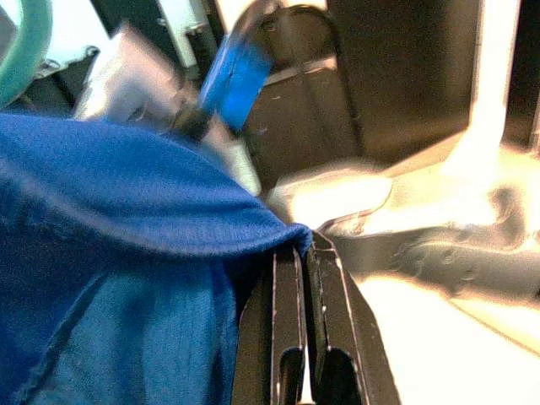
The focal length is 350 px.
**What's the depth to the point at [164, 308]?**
89mm or so.

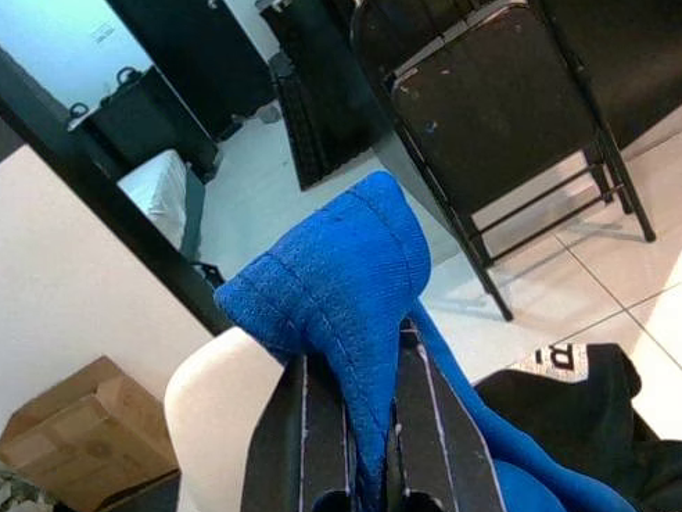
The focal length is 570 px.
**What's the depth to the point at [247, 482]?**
73mm or so.

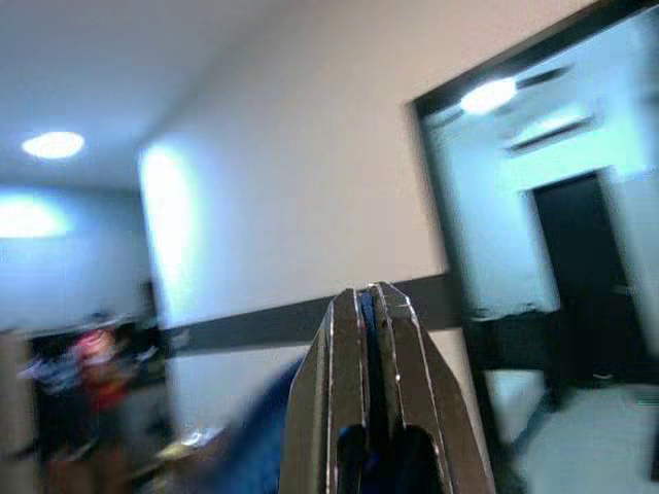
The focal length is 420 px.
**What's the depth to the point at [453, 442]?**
63mm or so.

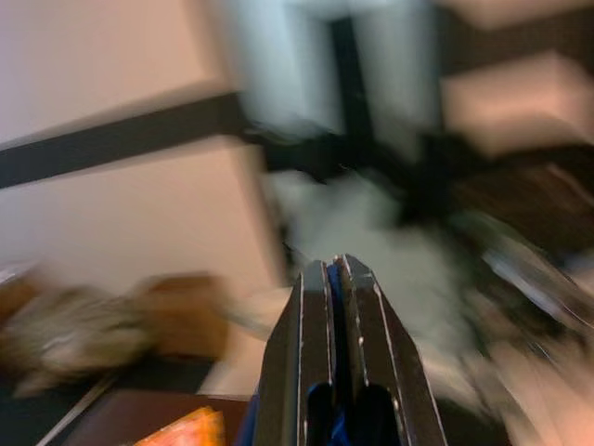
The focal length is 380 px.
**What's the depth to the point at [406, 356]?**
70mm or so.

